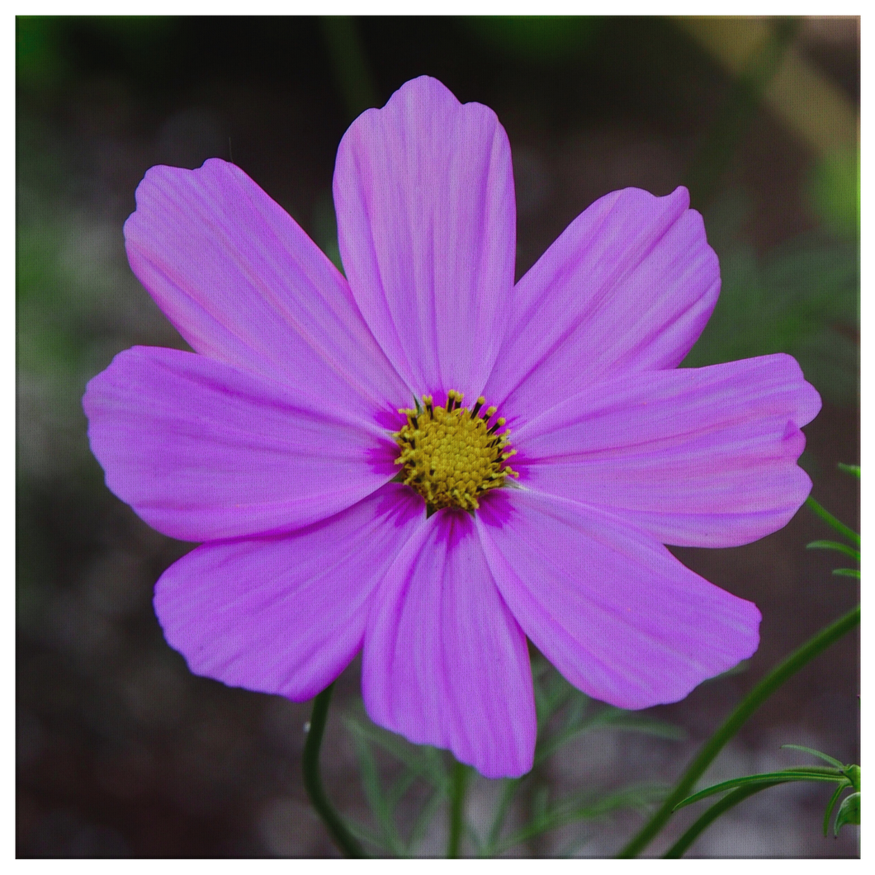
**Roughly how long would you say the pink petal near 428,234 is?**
0.032 meters

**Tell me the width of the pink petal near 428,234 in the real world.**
0.018 meters

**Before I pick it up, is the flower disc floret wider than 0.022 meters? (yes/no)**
no

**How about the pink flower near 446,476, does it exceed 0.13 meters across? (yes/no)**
no

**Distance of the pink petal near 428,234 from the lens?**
0.138 meters

